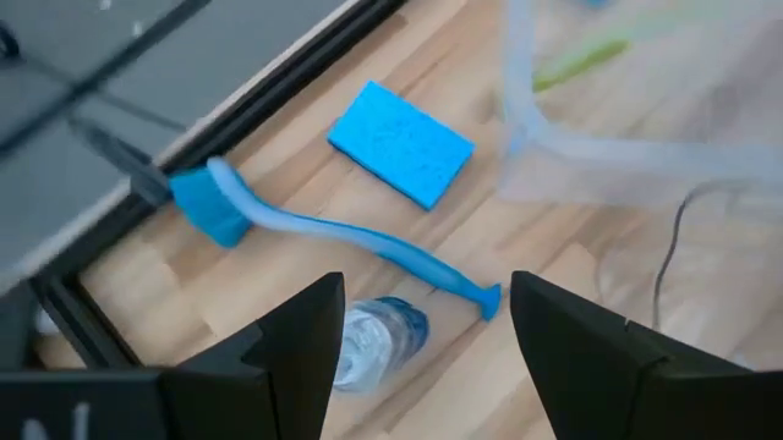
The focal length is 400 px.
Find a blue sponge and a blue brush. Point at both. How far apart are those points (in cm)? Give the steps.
Blue sponge: pixel (400, 144), depth ≈ 31.7 cm
Blue brush: pixel (222, 205), depth ≈ 29.4 cm
Difference in the image plane ≈ 14.2 cm
Depth difference = 31.7 − 29.4 = 2.3 cm
Total distance = √(difference in the image plane² + depth difference²) = √(14.2² + 2.3²) = 14.4 cm
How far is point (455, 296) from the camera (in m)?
0.304
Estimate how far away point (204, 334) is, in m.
0.302
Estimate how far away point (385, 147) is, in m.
0.317
